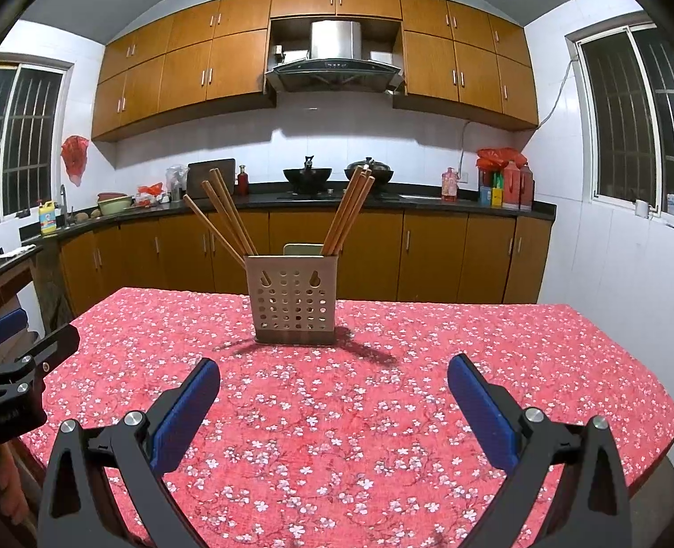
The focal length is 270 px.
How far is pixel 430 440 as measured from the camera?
240 millimetres

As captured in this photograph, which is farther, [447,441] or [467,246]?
[467,246]

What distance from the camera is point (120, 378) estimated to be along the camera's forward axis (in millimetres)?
284

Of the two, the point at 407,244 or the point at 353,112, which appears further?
the point at 353,112

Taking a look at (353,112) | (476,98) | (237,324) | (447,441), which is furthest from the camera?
(353,112)

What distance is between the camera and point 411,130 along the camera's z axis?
1860 mm

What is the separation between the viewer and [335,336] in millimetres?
423

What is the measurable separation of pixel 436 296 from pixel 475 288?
292mm

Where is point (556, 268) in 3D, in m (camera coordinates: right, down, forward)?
(1.564, -0.046, 1.496)

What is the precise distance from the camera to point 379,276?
162.4 cm

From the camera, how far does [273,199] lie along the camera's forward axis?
1549 mm

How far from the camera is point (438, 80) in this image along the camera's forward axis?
4.618ft

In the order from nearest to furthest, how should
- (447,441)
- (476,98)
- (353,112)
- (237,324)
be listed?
(447,441) → (237,324) → (476,98) → (353,112)

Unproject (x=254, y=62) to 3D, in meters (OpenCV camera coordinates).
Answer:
(-0.538, -1.393, 1.345)

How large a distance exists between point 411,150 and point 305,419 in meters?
2.070

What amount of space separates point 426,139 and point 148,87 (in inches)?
86.91

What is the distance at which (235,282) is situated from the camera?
1.615 m

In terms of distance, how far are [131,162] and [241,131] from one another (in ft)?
3.773

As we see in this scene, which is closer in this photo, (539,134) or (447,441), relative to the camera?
(447,441)

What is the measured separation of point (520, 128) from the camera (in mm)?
1660

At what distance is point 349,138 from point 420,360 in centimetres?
188.5

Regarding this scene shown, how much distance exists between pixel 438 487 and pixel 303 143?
6.886 ft

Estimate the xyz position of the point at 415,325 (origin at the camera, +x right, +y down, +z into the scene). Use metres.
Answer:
(0.144, 0.094, 0.484)
